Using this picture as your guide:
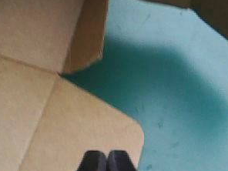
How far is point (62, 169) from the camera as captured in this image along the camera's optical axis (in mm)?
324

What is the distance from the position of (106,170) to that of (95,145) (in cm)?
23.7

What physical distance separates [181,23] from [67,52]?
0.443 ft

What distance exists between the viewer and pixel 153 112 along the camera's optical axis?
1.185 ft

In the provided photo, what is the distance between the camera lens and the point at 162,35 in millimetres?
408

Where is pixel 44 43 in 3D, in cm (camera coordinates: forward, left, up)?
(36.7, 6.8, 4.1)

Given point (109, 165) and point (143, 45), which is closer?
point (109, 165)

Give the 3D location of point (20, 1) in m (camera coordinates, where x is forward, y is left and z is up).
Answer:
(0.375, 0.093, 0.083)

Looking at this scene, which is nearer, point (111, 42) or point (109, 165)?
point (109, 165)

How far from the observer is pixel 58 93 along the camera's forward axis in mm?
360

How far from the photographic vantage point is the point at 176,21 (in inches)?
16.47

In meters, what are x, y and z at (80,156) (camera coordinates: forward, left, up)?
(0.333, 0.029, -0.062)

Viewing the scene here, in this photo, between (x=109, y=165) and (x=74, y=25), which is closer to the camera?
(x=109, y=165)

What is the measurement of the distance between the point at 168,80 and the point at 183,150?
73 mm

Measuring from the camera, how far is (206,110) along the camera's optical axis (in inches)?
14.41

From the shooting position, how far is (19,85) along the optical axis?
357mm

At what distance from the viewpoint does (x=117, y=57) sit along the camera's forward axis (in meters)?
0.390

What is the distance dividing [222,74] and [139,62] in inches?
3.34

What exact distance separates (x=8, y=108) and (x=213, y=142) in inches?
7.46

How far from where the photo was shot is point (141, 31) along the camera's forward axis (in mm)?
409
